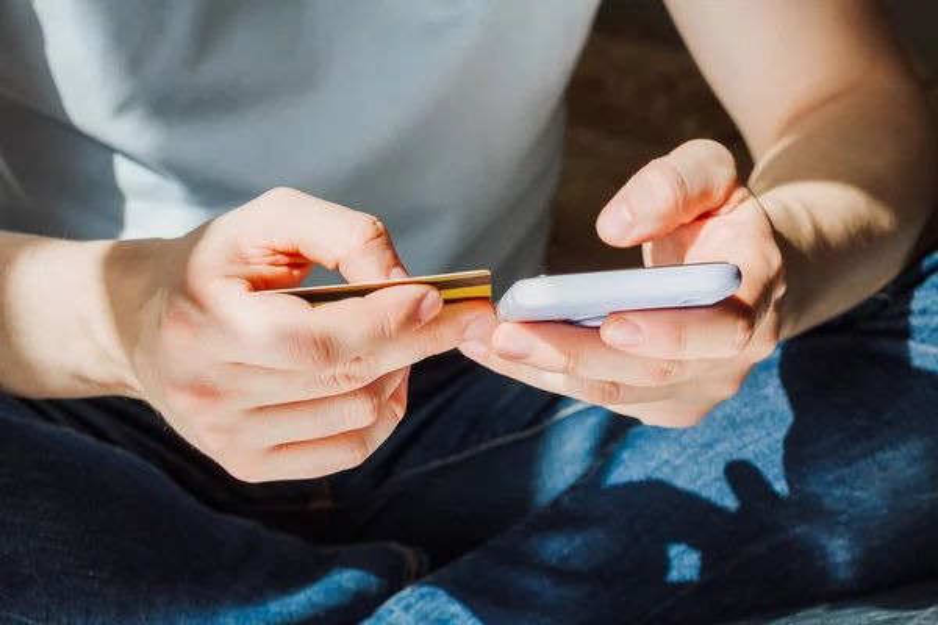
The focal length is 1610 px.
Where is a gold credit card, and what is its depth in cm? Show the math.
Pixel: (440, 282)
Opposite edges: (266, 291), (491, 283)
Apparent size = sqrt((491 - 266)**2 + (291 - 283)**2) = 225 px
Physical size ~ 7.6 cm
Depth = focal length * physical size / apparent size = 1610 * 7.6 / 225 = 54.4 cm
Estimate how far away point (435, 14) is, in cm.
67.9
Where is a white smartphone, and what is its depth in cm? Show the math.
Pixel: (618, 291)
Opposite edges: (496, 307), (740, 278)
Apparent size = sqrt((740 - 496)**2 + (307 - 278)**2) = 246 px
Physical size ~ 7.9 cm
Depth = focal length * physical size / apparent size = 1610 * 7.9 / 246 = 51.7 cm
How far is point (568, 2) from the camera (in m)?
0.717
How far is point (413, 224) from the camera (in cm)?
75.3
